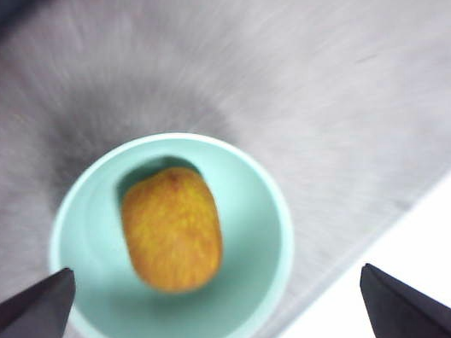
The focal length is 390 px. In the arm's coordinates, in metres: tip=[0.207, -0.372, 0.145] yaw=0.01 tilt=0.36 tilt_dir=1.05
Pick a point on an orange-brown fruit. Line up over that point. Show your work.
Orange-brown fruit: pixel (172, 230)
Where the gripper would land: (191, 231)
Error right in the image ≈ -0.010 m
Error up in the image ≈ 0.001 m
Image right, in the arm's axes = (cos(yaw), sin(yaw)) = (cos(0.01), sin(0.01)) = (1.000, 0.010)
Image up, in the arm's axes = (-sin(yaw), cos(yaw)) = (-0.010, 1.000)
Move = error right × image right + error up × image up = -0.010 × (1.000, 0.010) + 0.001 × (-0.010, 1.000) = (-0.010, 0.001) m
Target = tip + move = (0.207, -0.372) + (-0.010, 0.001) = (0.197, -0.371) m
Distance to move = √((-0.010)² + 0.001²) = 0.010 m
Lined up to begin with (within 0.02 m)? 0.010 < 0.02, so yes
